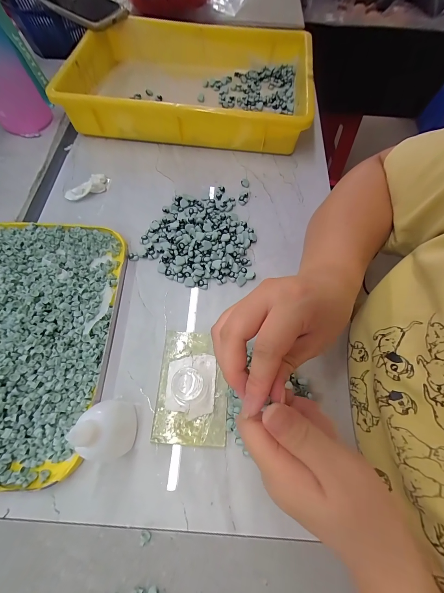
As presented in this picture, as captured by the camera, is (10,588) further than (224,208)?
No

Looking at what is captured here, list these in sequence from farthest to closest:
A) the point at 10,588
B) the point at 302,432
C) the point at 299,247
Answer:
1. the point at 299,247
2. the point at 10,588
3. the point at 302,432

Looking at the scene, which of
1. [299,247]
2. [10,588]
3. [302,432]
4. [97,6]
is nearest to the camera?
[302,432]

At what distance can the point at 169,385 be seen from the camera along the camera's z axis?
0.252 meters

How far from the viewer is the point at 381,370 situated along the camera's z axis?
0.709 ft

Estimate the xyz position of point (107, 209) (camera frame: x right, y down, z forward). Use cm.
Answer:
(-15.8, -12.0, 35.2)

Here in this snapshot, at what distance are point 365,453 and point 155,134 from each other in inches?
18.38

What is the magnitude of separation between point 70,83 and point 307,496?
1.781ft

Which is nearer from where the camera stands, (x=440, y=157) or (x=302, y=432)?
(x=302, y=432)

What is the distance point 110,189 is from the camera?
0.365 m

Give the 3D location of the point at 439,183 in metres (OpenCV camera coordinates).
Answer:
(0.186, -0.096, 0.217)

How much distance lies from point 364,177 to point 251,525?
1.155 ft

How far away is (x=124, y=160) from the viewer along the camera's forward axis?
38.8 centimetres

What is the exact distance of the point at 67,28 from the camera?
47.3 centimetres

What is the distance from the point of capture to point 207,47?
17.53 inches

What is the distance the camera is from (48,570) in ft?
0.658

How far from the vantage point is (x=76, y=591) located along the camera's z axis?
19.5 centimetres

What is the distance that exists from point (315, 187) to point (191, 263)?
214 mm

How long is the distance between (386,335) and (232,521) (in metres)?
0.207

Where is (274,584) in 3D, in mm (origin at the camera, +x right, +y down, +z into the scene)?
(41, 224, 199)

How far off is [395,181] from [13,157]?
1.715 feet

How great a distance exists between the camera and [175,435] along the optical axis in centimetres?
23.7
